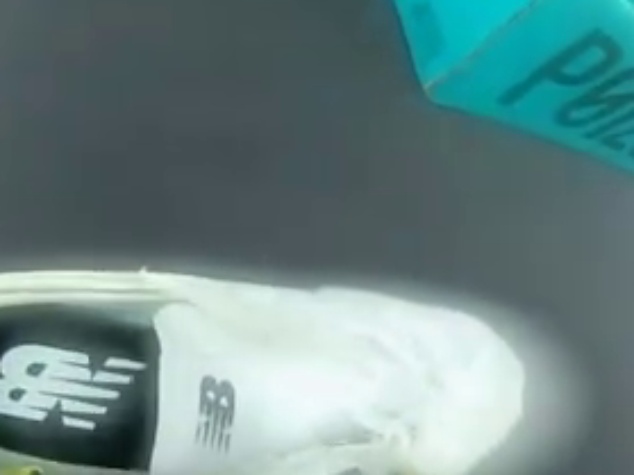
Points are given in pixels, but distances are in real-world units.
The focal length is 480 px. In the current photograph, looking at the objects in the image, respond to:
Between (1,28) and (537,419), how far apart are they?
0.429 meters

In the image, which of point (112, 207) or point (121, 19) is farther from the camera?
point (121, 19)

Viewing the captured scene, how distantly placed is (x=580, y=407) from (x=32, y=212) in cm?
39.7

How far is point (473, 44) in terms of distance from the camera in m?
0.272

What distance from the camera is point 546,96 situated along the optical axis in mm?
318

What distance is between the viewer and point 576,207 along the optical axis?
1.236 ft

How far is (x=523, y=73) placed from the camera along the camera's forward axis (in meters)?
0.293

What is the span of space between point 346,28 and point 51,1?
0.195 m

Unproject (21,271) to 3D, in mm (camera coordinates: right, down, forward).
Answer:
(-136, 13, 192)

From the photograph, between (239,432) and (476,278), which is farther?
(476,278)

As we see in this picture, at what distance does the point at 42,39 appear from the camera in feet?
0.746

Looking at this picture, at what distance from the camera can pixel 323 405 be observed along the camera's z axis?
18.4 centimetres

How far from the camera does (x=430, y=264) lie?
288 mm

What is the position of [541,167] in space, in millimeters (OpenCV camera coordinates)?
(189, -63, 367)

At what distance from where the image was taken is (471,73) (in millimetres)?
297

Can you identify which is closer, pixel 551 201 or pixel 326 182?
pixel 326 182

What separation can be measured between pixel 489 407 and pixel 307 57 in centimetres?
23.0

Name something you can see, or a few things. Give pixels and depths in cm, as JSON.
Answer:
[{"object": "shoe", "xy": [194, 403], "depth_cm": 16.4}, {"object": "dark insole", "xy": [69, 387], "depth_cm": 15.4}]
